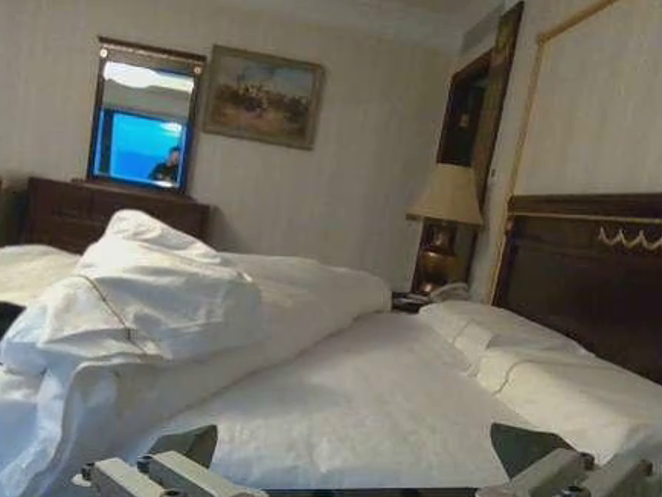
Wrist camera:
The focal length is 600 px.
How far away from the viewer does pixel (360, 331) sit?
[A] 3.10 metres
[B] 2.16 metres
B

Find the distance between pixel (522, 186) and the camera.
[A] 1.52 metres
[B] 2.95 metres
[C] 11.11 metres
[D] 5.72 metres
B

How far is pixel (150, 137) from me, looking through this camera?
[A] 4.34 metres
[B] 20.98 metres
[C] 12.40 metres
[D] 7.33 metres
A

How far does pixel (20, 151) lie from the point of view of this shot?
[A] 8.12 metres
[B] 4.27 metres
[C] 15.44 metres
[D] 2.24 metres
B

